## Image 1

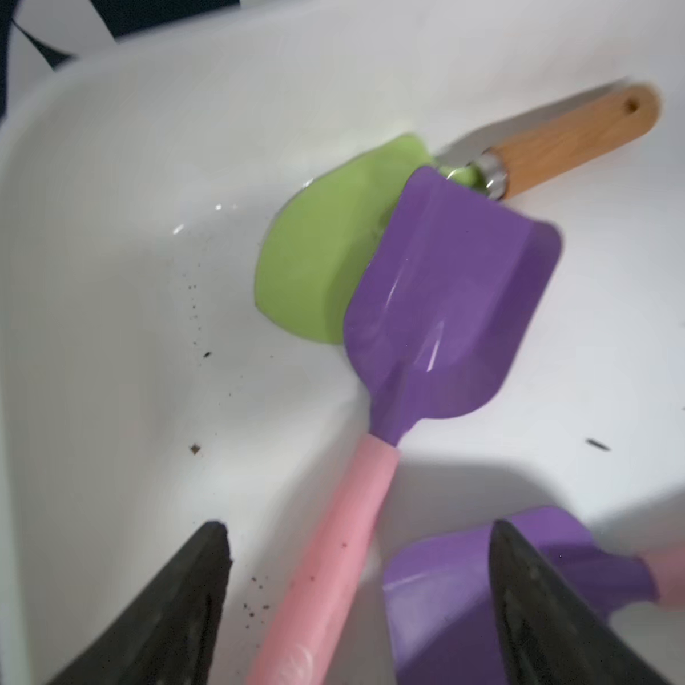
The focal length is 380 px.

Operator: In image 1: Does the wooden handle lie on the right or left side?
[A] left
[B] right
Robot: B
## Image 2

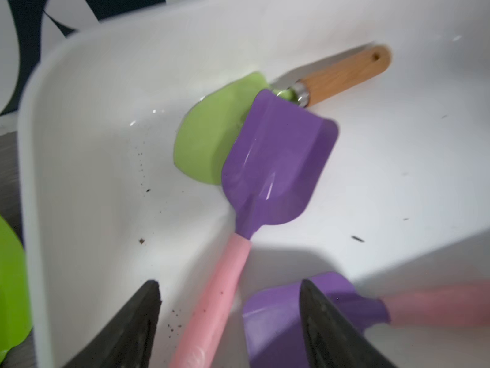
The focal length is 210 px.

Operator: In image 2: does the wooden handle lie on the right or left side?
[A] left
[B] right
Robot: B
